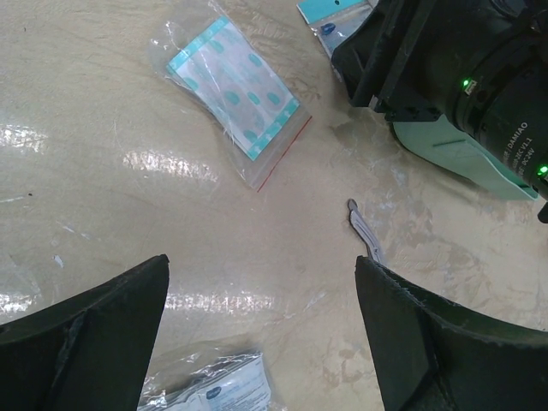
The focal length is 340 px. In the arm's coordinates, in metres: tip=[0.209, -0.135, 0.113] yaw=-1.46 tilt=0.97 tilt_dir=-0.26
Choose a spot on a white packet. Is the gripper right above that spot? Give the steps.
White packet: pixel (199, 49)
Spot straight below the gripper: (198, 246)
Error right in the picture ≈ -0.005 m
Error up in the picture ≈ 0.135 m
Picture right, in the arm's axes = (cos(yaw), sin(yaw)) = (cos(-1.46), sin(-1.46)) = (0.111, -0.994)
Picture up, in the arm's axes = (-sin(yaw), cos(yaw)) = (0.994, 0.111)
Move = error right × picture right + error up × picture up = -0.005 × (0.111, -0.994) + 0.135 × (0.994, 0.111) = (0.134, 0.020) m
New position = tip + move = (0.209, -0.135) + (0.134, 0.020) = (0.343, -0.115) m
Length of the move = √(0.134² + 0.020²) = 0.135 m
Lined up (within 0.02 m)? 0.135 ≥ 0.02, so no
